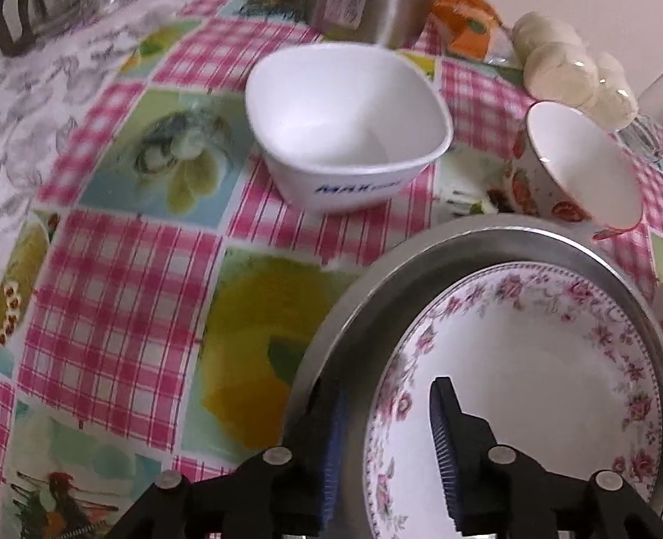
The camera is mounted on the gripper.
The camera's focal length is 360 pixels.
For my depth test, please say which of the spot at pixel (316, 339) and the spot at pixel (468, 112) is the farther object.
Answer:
the spot at pixel (468, 112)
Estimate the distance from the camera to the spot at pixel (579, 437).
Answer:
about 6.0 inches
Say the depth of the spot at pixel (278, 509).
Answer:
about 2.6 inches
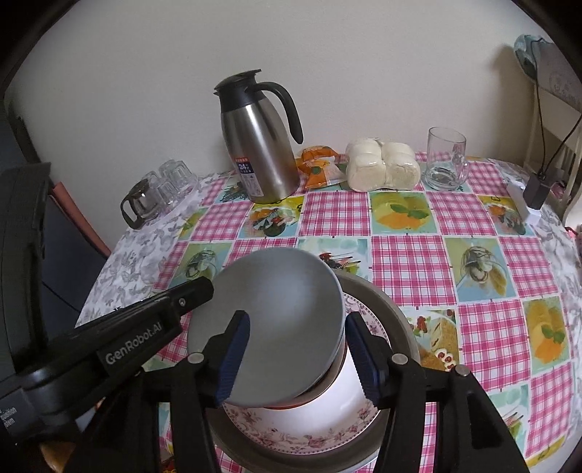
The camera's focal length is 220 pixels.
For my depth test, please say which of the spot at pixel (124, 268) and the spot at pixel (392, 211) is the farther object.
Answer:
the spot at pixel (124, 268)
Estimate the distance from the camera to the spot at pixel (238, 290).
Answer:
about 6.4 inches
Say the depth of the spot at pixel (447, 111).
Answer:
about 14.8 inches
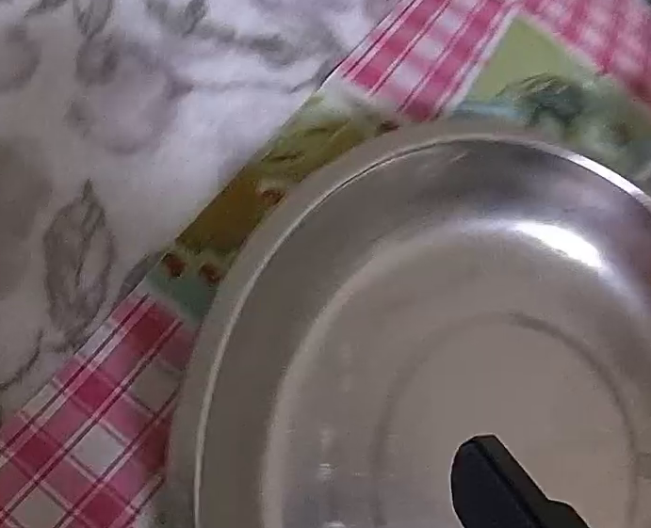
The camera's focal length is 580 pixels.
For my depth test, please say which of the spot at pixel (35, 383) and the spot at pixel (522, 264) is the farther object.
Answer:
the spot at pixel (522, 264)
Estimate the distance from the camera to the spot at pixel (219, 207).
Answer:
about 7.8 inches
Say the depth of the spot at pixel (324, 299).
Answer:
about 7.1 inches
